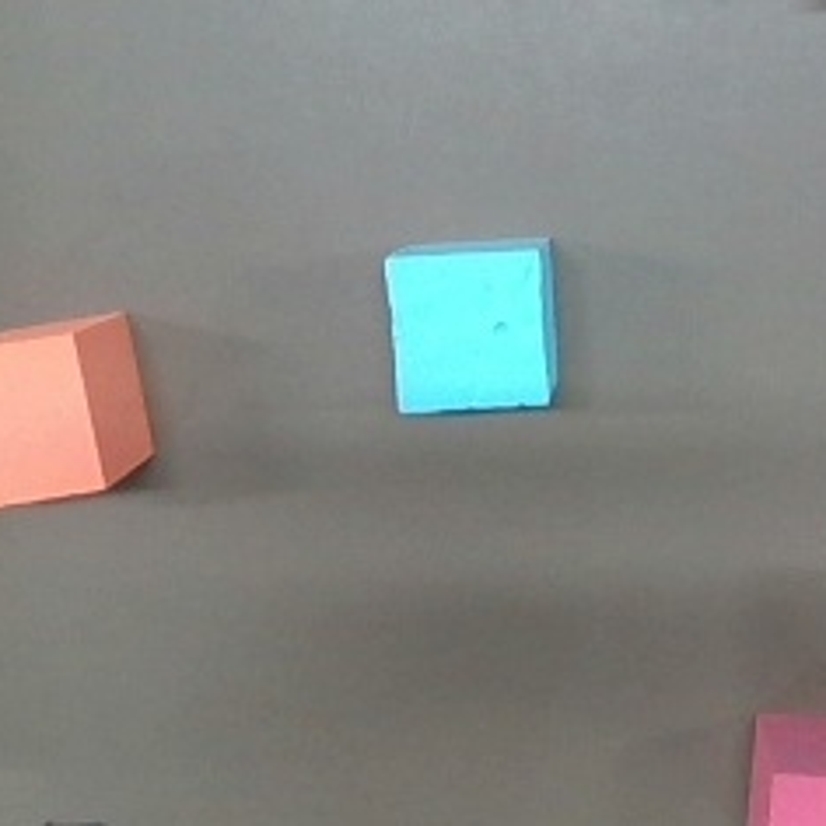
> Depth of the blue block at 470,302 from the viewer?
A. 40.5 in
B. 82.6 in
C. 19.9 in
C
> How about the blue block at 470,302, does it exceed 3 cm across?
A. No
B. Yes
B
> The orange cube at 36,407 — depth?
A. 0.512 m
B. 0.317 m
A
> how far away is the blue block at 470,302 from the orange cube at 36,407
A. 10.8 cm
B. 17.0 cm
B
